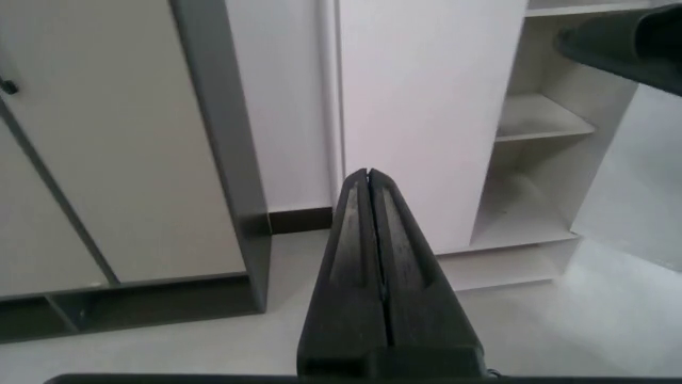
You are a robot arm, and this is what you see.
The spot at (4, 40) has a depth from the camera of 36.1 cm.
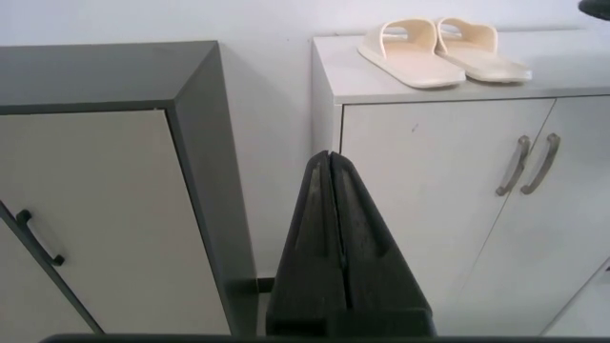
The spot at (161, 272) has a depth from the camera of 48.6 cm.
